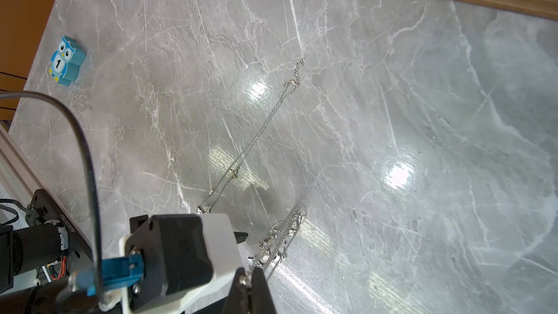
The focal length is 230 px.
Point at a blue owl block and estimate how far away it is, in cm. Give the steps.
Position in the image: (69, 58)
Edges: (57, 82), (76, 40)
Apparent size = sqrt((76 - 57)^2 + (82 - 40)^2) = 46 px
Physical size: about 7.6 cm
Distance = focal length * physical size / apparent size = 230 * 7.6 / 46 = 38.0 cm
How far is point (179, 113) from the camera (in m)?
0.320
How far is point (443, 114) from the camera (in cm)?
20.8
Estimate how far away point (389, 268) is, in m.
0.220
